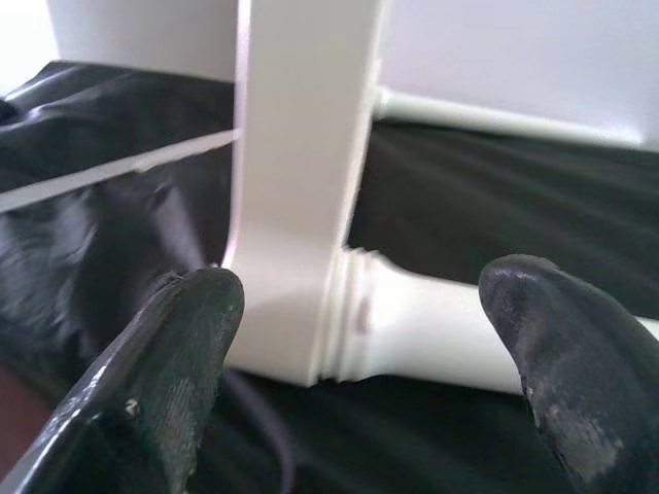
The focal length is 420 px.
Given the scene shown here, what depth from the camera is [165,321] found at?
2.70 inches

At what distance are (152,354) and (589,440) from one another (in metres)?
0.069

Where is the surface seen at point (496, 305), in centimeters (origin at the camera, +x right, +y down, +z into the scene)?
(3.7, 1.4, 9.3)

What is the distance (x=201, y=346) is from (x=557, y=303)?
64 mm

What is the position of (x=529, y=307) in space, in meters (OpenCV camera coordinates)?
(0.038, 0.013, 0.079)

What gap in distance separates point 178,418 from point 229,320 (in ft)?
0.089

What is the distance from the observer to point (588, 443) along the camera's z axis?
0.213 ft

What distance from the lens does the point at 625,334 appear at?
2.49 inches

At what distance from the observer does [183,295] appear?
0.077 meters

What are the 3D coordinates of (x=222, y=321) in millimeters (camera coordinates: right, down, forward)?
(-22, 17, 87)

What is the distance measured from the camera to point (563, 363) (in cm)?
7.2

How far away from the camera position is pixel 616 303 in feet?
0.230

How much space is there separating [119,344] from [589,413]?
0.076m

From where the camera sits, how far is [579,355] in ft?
0.224

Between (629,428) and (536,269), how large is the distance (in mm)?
32

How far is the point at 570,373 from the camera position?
0.231 feet

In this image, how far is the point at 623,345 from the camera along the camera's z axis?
0.062m
